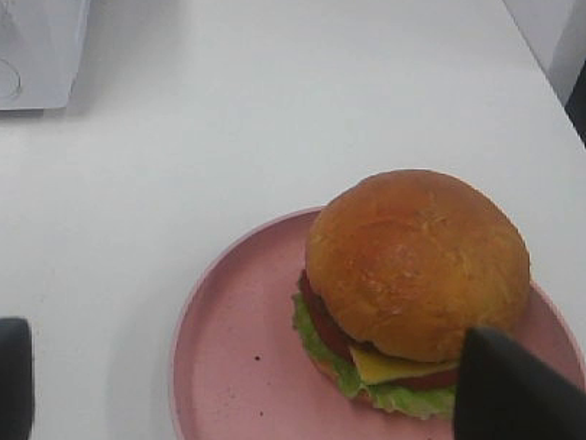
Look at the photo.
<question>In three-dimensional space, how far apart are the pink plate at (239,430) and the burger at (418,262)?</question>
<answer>approx 124mm</answer>
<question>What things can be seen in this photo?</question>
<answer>A burger on a pink plate, a white tabletop, part of a pale object at the top left, and dark gripper fingers at the edges.</answer>
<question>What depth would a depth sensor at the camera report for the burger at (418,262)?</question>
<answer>Roughly 322mm from the viewpoint.</answer>
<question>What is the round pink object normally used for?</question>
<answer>Holding or serving food.</answer>
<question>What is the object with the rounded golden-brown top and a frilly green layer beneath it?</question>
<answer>It is a burger with a bun, lettuce, tomato and cheese.</answer>
